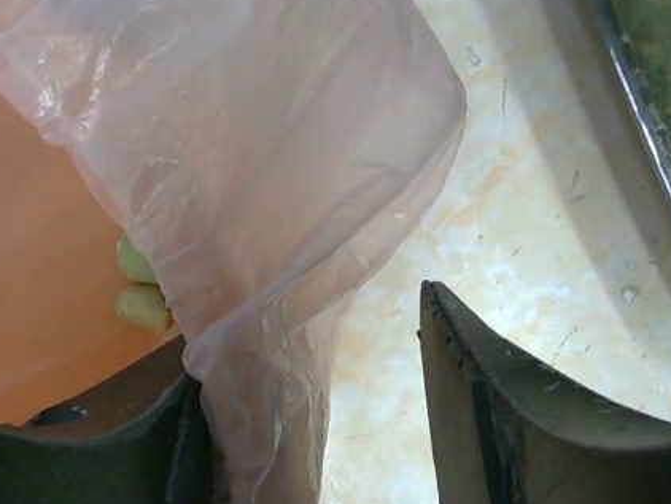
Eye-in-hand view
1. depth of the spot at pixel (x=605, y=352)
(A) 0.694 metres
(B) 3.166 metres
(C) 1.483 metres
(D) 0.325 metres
D
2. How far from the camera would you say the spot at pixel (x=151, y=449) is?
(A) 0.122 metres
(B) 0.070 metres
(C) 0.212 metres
B
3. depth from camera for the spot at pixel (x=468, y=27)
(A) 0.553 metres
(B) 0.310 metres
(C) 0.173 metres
B
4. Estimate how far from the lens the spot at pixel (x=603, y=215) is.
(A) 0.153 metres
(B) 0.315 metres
B
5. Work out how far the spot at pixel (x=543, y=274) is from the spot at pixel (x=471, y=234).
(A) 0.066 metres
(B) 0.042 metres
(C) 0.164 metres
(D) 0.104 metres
B
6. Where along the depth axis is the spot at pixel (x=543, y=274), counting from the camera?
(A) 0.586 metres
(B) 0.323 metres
B
